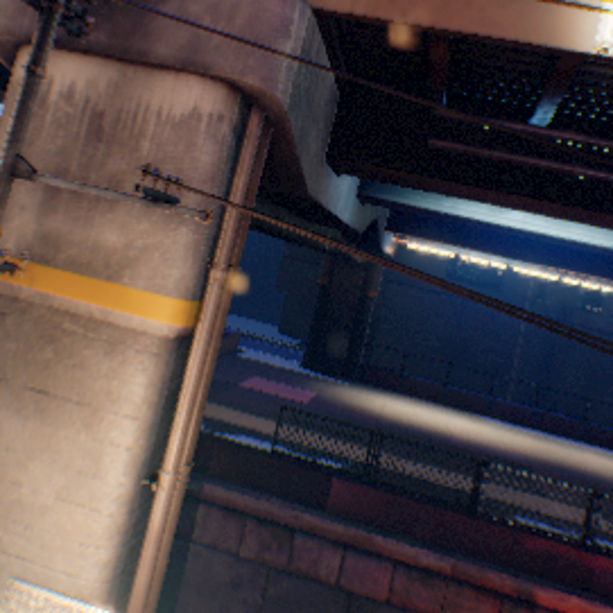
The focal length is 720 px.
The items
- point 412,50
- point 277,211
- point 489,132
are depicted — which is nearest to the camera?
point 412,50

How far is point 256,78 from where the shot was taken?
880 cm

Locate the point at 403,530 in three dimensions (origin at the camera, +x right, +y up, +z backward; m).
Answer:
(2.26, -4.98, -18.02)

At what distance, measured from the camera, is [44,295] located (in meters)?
9.40

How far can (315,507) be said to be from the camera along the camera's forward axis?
60.2ft

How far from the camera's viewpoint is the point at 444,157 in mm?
12557

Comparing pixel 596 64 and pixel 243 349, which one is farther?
pixel 243 349

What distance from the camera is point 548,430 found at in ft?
127

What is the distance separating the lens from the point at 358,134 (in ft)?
42.0

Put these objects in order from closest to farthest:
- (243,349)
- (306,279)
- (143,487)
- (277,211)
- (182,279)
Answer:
(182,279) < (143,487) < (277,211) < (243,349) < (306,279)

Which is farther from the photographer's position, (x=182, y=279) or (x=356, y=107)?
(x=356, y=107)

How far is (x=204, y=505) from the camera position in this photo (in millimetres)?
18621

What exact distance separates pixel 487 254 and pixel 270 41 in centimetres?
2319

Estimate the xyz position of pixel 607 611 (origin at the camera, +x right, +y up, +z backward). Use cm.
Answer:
(646, -632, -1697)

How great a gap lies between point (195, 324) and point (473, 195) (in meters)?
6.54

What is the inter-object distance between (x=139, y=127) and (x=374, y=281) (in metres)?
31.0

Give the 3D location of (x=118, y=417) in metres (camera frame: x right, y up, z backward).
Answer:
(-2.31, -1.27, -9.31)

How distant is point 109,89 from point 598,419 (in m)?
45.6

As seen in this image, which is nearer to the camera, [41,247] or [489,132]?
[41,247]

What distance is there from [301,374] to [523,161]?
2696cm

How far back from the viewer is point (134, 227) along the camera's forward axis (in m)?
9.15

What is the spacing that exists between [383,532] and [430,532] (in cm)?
110

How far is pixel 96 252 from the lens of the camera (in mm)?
9244
